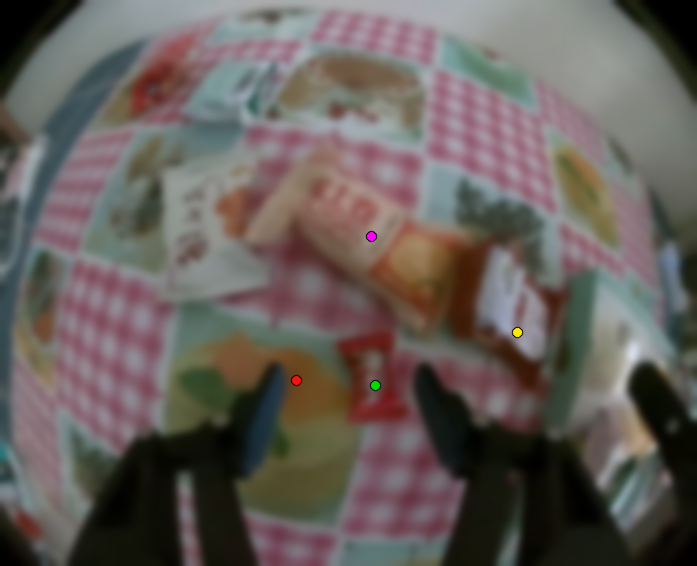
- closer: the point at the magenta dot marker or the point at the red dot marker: point at the magenta dot marker
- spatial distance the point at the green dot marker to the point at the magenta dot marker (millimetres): 64
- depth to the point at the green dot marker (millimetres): 114
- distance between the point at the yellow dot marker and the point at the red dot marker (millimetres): 110
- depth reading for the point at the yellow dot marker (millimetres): 106
